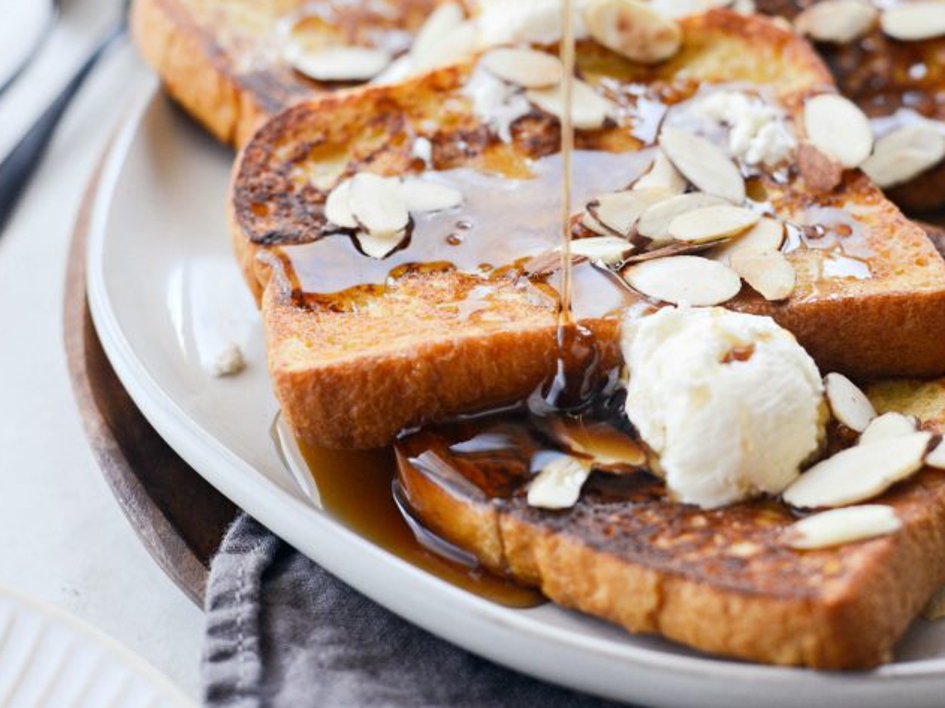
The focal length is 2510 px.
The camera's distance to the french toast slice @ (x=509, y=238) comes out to 469 mm.
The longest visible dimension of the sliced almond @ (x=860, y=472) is 26 mm.
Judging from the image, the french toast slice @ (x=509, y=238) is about 121 mm long.
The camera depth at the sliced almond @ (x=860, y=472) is 423 mm.
